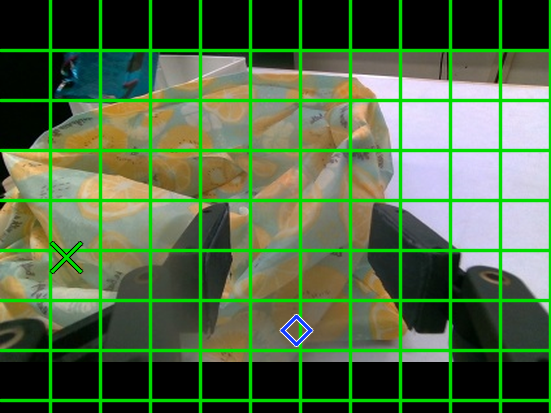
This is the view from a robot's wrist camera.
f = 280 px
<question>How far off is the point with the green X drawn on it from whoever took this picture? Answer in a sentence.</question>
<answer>The distance between the lens and the point with the green X drawn on it is 6.8 inches.</answer>
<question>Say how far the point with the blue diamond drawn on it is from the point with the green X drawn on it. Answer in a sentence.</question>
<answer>The point with the blue diamond drawn on it and the point with the green X drawn on it sit about 5.7 inches from each other.</answer>
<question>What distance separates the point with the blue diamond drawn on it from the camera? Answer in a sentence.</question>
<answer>The estimated depth of the point with the blue diamond drawn on it from the camera is 6.1 inches.</answer>
